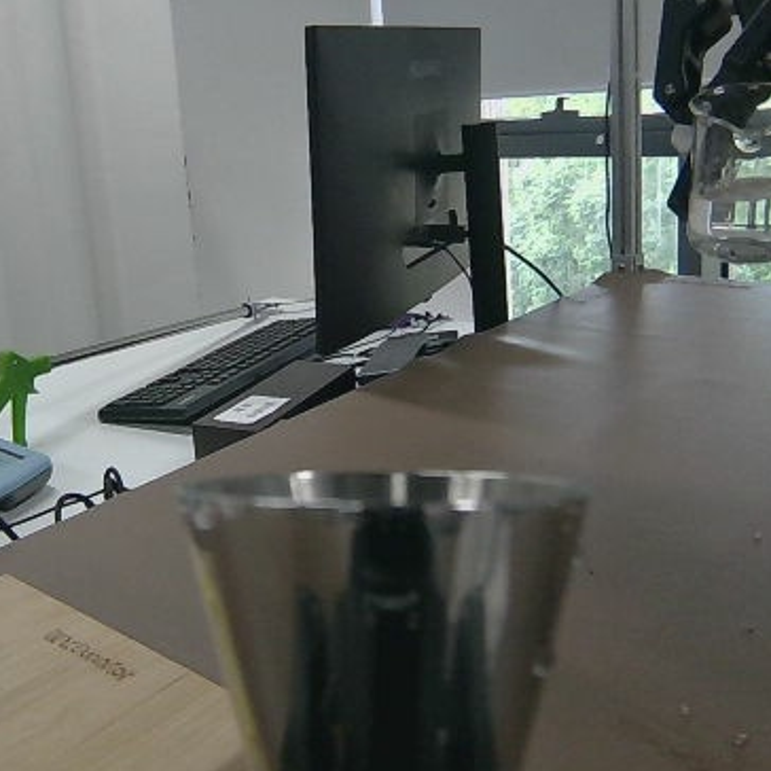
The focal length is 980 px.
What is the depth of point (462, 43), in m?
1.27
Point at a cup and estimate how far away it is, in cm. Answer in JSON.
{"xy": [750, 126], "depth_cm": 38.6}
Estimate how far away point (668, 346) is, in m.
1.02
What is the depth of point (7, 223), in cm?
275.6
